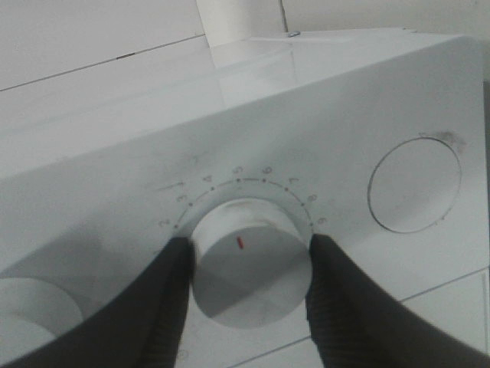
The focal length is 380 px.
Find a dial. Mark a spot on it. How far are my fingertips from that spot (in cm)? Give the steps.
Where the fingertips would meet: pixel (246, 268), depth ~ 12.0 cm
Dial: pixel (249, 264), depth ~ 10.9 cm
Forward = object depth - fingertip depth = 10.9 - 12.0 = -1.1 cm
Right of the fingertips ~ 0.1 cm
Down from the fingertips ~ -0.4 cm
Distance = sqrt(forward**2 + right**2 + down**2) = sqrt((-1.1)**2 + 0.1**2 + (-0.4)**2) = 1.2 cm
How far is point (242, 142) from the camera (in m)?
0.116
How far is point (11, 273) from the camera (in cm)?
11.4
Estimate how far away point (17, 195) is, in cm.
10.7
